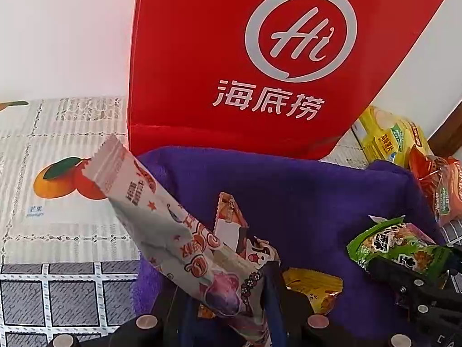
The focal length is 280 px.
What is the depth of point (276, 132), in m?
0.249
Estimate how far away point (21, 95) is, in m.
0.247
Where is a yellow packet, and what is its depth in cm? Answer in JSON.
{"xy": [385, 135], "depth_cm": 34.6}
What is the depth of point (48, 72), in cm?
24.0
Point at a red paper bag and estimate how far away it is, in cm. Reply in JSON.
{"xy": [281, 0], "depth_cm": 13.7}
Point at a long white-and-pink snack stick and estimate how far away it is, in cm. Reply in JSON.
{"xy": [168, 236], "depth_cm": 8.4}
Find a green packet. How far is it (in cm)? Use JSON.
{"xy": [395, 240], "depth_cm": 18.6}
